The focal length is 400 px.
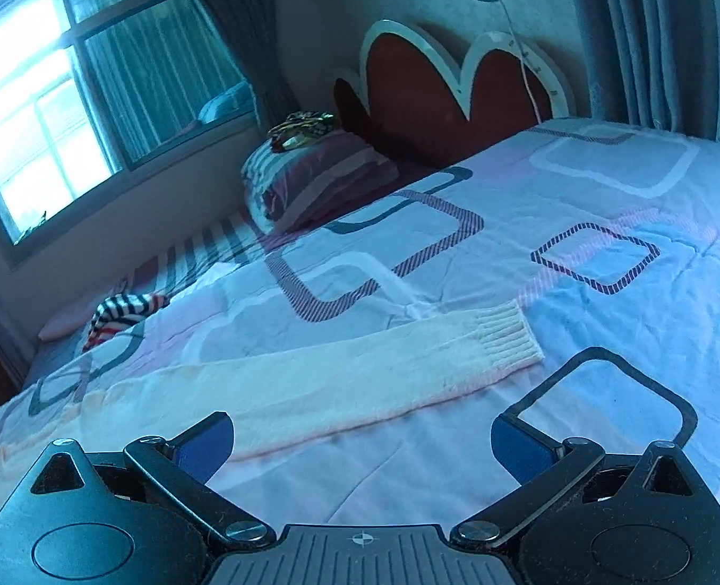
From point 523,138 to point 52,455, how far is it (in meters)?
0.81

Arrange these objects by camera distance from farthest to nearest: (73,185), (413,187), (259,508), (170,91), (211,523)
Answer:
(170,91), (73,185), (413,187), (259,508), (211,523)

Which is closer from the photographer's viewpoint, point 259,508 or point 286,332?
point 259,508

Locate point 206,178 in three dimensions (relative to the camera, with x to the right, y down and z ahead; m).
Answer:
(-0.783, -0.594, 1.875)

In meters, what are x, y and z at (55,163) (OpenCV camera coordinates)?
(-1.731, -0.774, 1.682)

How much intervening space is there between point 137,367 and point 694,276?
619 mm

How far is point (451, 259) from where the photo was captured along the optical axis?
16.36 inches

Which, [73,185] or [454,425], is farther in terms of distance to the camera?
[73,185]

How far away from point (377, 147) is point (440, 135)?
1.666ft

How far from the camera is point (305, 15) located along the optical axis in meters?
1.70

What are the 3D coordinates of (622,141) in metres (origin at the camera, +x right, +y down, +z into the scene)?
(0.448, -0.269, 0.537)

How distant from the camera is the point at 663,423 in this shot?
0.18m

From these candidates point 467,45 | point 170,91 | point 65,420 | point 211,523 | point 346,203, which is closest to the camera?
point 211,523

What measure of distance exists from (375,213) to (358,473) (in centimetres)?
42.5

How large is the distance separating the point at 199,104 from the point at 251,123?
747 mm

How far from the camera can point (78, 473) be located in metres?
0.06

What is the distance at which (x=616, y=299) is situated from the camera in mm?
284

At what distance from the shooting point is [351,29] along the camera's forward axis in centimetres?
155.0

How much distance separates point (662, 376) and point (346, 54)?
1.96 meters

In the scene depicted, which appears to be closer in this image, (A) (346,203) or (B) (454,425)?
(B) (454,425)

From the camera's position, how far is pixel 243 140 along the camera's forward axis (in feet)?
6.20

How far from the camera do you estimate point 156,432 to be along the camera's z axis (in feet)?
1.05

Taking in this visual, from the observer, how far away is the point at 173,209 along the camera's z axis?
1.85 metres
